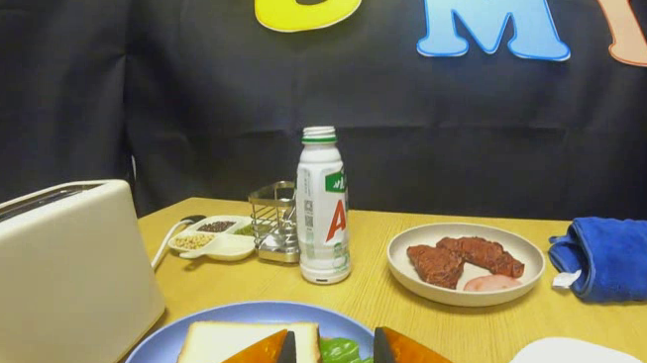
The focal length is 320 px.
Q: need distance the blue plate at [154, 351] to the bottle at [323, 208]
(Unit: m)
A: 0.247 m.
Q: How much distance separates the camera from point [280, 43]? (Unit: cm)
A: 74.3 cm.
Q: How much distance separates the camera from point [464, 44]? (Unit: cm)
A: 61.4 cm.
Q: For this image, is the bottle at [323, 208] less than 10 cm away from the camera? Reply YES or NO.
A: NO.
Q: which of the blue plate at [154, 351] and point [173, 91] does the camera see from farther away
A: Point [173, 91].
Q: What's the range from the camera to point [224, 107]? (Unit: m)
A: 0.816 m.
